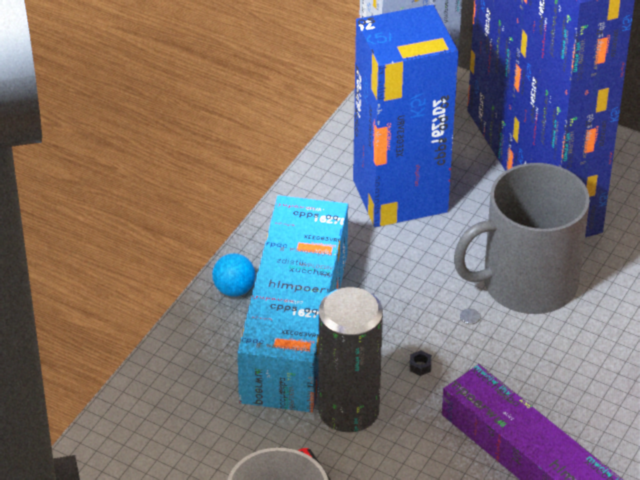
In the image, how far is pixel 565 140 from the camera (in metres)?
1.934

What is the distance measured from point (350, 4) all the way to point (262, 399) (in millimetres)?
1674

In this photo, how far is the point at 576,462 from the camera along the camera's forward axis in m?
1.799

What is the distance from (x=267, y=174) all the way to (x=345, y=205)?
4.018 ft

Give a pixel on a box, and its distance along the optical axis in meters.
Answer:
[291,303], 1.884 meters

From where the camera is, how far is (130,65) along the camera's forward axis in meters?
3.363

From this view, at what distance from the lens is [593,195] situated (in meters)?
2.000

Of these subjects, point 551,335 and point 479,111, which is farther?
point 479,111

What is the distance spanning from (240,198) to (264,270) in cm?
124.6

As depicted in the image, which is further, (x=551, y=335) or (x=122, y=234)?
(x=122, y=234)

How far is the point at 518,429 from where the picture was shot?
1.824 m

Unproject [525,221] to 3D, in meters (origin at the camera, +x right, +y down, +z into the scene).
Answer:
(0.190, -0.017, 2.003)

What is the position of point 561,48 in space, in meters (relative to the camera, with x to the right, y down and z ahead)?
(0.210, -0.167, 1.887)

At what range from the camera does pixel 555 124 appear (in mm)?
1945

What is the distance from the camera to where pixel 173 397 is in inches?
74.67

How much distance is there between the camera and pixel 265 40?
3407 millimetres

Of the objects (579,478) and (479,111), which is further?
(479,111)

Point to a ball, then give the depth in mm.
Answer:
(233, 274), 1955 mm

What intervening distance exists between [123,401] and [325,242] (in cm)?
22.9
